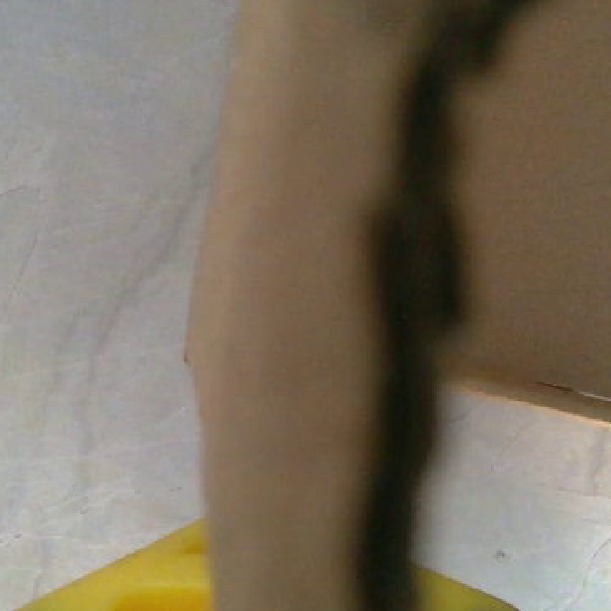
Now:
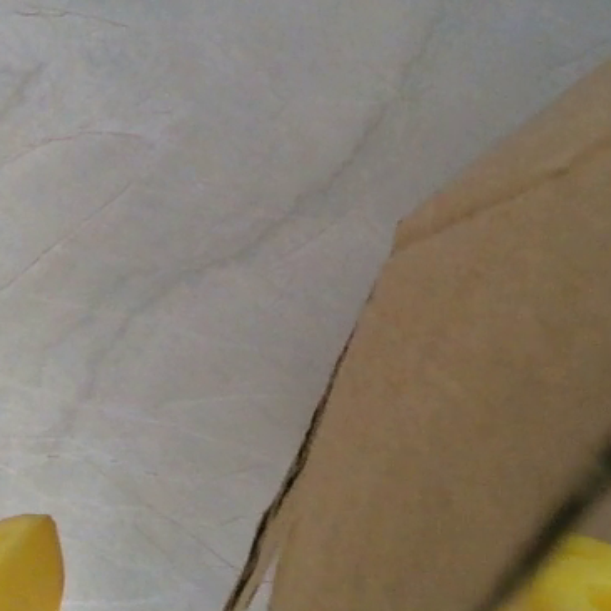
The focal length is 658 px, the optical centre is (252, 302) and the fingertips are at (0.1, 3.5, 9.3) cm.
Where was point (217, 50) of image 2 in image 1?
[54, 61]
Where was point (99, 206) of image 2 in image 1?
[19, 270]
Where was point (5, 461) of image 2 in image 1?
[49, 531]
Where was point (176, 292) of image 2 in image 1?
[122, 318]
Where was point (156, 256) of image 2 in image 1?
[89, 292]
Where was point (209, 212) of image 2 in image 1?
[118, 227]
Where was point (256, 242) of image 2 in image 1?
[174, 234]
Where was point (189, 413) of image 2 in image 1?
[182, 422]
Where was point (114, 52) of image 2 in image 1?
out of view
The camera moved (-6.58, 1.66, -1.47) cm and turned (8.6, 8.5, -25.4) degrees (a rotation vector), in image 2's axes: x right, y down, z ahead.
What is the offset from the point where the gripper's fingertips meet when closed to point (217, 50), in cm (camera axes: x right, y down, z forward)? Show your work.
Match in image 1: (54, 61)
Lens distortion: small
Without the rotation = (54, 61) rotated by (-8.6, -8.5, 25.4) degrees = (62, 76)
Shift in x = 62 - 217 = -155 px
Pixels from centre = 62 - 252 = -190 px
Depth = (focal length * move right - pixels from centre * move ahead) / shift = (658 * (-6.58) - (-190) * (-1.47)) / (-155) = (-4329.64 - 279.3) / (-155) = -4608.94 / (-155) = 29.7 cm
Right of the camera = (x - centre x) * depth / focal length = (217 - 252) * 29.7 / 658 = -1.6 cm
Down from the camera = (y - centre y) * depth / focal length = (50 - 302) * 29.7 / 658 = -11.4 cm
From the fingertips = (right, down, depth) - fingertips = (-1.6, -11.4, 29.7) - (0.1, 3.5, 9.3) = (-1.7, -14.9, 20.4) cm
Would the fingertips close on that exact spot? no
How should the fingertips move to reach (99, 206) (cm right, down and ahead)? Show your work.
Match in image 1: (19, 270)
Lens distortion: small
Without the rotation = (19, 270) rotated by (-8.6, -8.5, 25.4) degrees = (-75, 242)
Shift in x = -75 - 99 = -174 px
Pixels from centre = -75 - 252 = -327 px
Depth = (focal length * move right - pixels from centre * move ahead) / shift = (658 * (-6.58) - (-327) * (-1.47)) / (-174) = (-4329.64 - 480.69) / (-174) = -4810.33 / (-174) = 27.6 cm
Right of the camera = (x - centre x) * depth / focal length = (99 - 252) * 27.6 / 658 = -6.4 cm
Down from the camera = (y - centre y) * depth / focal length = (206 - 302) * 27.6 / 658 = -4.0 cm
From the fingertips = (right, down, depth) - fingertips = (-6.4, -4.0, 27.6) - (0.1, 3.5, 9.3) = (-6.5, -7.5, 18.3) cm
Would the fingertips close on that exact spot? no
